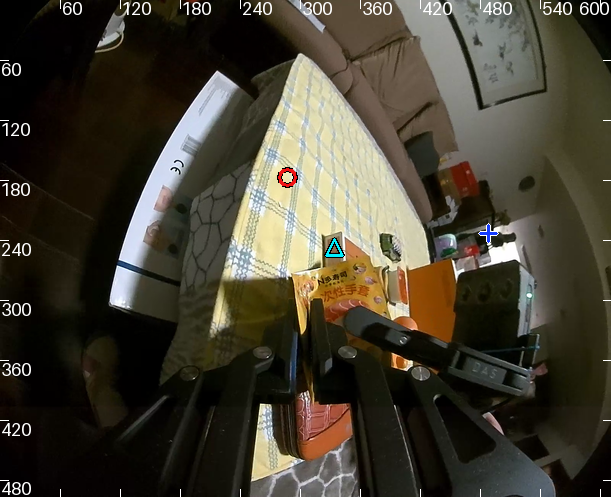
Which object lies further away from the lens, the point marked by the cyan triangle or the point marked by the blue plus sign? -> The point marked by the blue plus sign.
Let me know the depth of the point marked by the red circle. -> 17.8 centimetres.
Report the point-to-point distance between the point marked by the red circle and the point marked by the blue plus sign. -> 383.9 centimetres.
